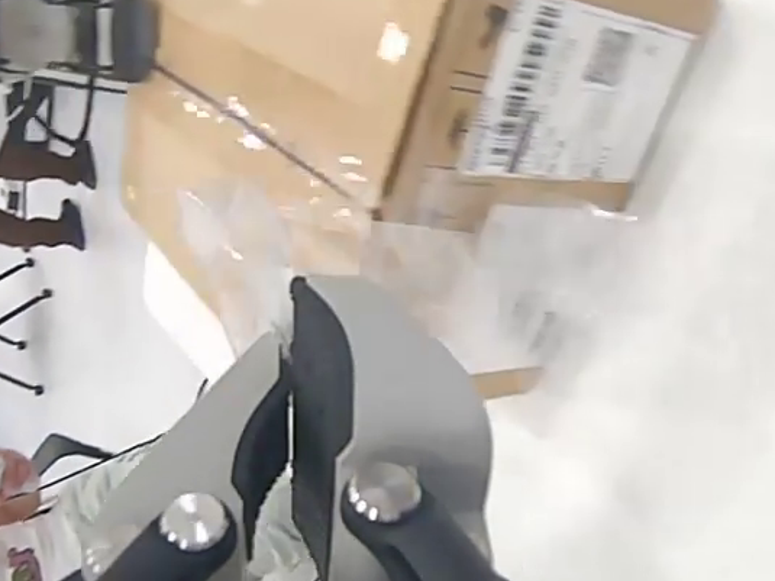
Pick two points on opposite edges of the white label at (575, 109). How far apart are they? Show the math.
Actual size ≈ 7.8 cm
Edge pixels: (553, 181), (608, 9)
Size in pixels = √((608 − 553)² + (181 − 9)²) = 181 px
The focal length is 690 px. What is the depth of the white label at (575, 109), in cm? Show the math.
Distance from the camera = focal length × actual size ÷ size in pixels = 690 × 7.8 ÷ 181 = 29.7 cm
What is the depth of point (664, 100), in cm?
34.0
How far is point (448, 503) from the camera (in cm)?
9.4
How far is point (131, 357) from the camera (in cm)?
265.1
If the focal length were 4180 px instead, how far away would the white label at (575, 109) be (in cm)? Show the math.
Distance from the camera = focal length × actual size ÷ size in pixels = 4180 × 7.8 ÷ 181 = 180.1 cm
